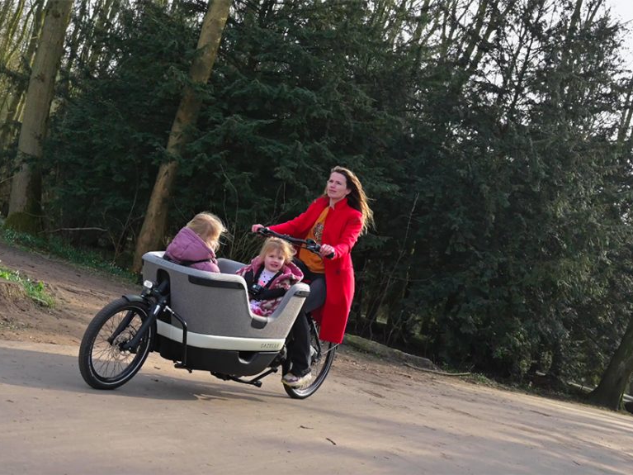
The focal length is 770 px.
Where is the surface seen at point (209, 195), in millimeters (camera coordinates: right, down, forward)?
(-2273, -892, 16300)

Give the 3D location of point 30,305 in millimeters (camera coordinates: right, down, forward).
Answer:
(-2975, 703, 7955)

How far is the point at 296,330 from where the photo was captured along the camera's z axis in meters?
6.34

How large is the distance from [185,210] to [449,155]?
596 cm

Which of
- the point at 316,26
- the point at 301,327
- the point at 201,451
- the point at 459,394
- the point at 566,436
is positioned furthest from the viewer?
the point at 316,26

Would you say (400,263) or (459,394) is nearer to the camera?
(459,394)

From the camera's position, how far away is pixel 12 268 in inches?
405

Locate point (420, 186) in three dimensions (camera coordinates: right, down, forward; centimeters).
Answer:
(227, -112, 1694)

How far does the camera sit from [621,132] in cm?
1973

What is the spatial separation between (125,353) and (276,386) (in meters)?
2.16

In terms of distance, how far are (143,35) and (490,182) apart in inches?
318

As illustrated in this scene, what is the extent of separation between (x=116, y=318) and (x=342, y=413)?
6.96ft

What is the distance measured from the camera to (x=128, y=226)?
17663mm

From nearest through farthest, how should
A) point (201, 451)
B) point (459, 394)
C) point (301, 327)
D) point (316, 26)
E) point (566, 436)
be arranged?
point (201, 451) → point (301, 327) → point (566, 436) → point (459, 394) → point (316, 26)

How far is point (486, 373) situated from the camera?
17569 mm

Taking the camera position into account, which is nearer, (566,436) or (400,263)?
(566,436)

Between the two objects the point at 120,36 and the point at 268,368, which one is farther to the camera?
the point at 120,36

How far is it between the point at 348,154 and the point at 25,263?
7.34 m

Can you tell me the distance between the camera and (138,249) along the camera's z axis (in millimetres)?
16688

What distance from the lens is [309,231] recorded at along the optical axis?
268 inches

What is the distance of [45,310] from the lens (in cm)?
807

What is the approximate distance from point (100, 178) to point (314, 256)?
38.9 feet

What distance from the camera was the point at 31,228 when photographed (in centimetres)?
1805
